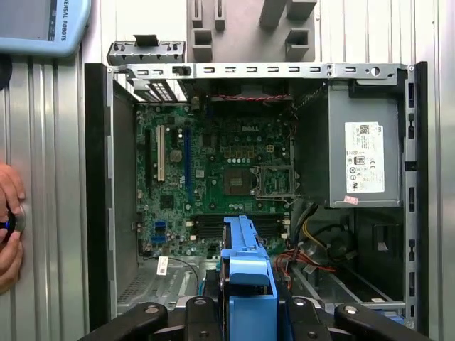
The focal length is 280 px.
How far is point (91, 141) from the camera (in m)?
0.29
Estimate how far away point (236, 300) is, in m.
0.12
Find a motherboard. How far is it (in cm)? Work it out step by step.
Pixel: (210, 166)
Edges: (137, 181), (295, 181)
Apparent span = 295 - 137 = 158 px
Actual span: about 24.5 cm
Distance from the camera = focal length * actual span / apparent span = 280 * 24.5 / 158 = 43.4 cm
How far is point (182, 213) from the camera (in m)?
0.44
